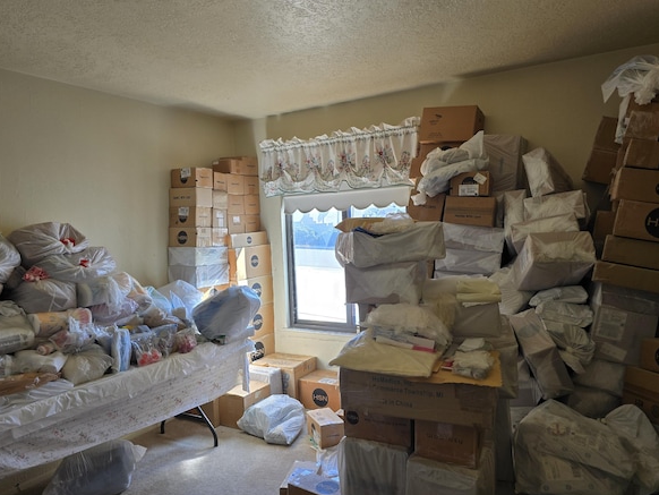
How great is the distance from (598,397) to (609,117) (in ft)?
5.24

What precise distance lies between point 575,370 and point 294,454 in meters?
1.82

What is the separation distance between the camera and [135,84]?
3.01 metres

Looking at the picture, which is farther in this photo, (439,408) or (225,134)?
(225,134)

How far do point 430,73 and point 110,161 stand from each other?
2373mm

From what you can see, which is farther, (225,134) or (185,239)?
(225,134)

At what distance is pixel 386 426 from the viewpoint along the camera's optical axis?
5.76ft

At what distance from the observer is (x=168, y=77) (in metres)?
2.89

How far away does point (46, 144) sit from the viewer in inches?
111

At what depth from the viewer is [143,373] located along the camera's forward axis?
2392 millimetres

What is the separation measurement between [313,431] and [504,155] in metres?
2.27

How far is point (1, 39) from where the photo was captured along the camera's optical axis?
7.29 feet

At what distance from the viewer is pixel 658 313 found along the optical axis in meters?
2.16

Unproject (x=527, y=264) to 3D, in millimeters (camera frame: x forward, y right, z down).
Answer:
(2377, 1073, 93)

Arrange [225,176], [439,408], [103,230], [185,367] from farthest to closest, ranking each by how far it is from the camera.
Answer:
1. [225,176]
2. [103,230]
3. [185,367]
4. [439,408]

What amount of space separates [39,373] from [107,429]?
0.46m

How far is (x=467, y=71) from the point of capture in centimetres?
303

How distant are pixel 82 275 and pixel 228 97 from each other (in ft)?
5.68

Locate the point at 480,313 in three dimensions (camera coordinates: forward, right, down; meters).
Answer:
(1.90, 0.66, 0.29)

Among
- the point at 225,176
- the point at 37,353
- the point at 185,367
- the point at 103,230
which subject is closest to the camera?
the point at 37,353

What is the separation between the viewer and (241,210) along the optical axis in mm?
3972

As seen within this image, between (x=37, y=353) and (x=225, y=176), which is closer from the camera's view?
(x=37, y=353)

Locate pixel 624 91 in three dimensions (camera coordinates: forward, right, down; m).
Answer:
(2.30, 1.54, -0.81)
